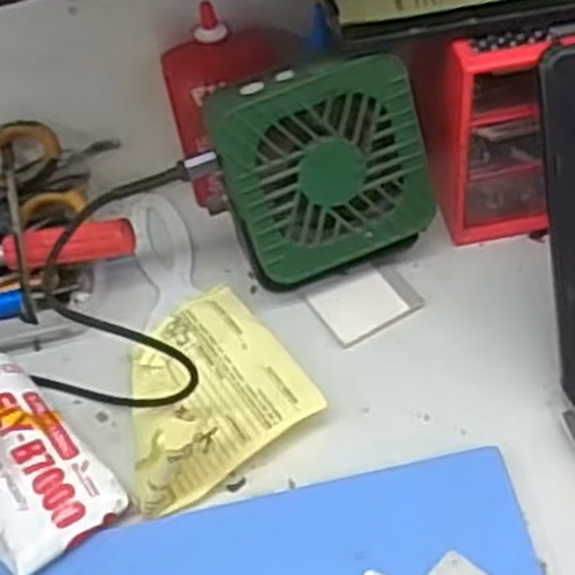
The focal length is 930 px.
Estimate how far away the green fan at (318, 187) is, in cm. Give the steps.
Opposite edges: (297, 65), (356, 264)
True size ≈ 10.5 cm
Size in the image = √((356 - 297)² + (264 - 65)²) = 208 px
Distance from the camera = focal length × true size / size in the image = 930 × 10.5 / 208 = 46.9 cm
